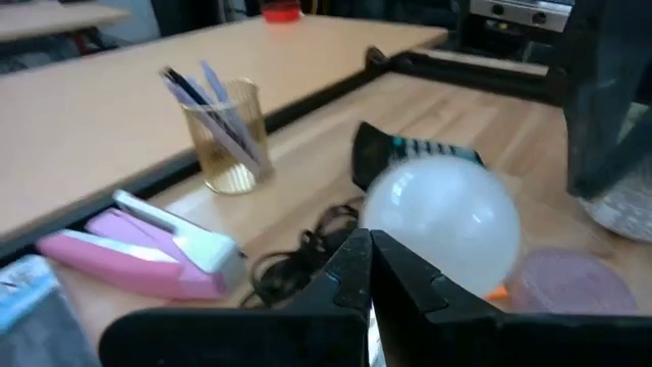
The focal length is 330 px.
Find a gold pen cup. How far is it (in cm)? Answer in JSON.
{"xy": [229, 178], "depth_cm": 35.3}
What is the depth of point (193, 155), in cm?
39.0
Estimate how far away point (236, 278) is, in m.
0.254
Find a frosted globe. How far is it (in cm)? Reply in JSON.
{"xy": [438, 203], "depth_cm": 12.0}
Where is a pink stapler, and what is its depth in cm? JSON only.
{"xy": [161, 258], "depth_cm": 24.1}
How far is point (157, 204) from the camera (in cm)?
34.5
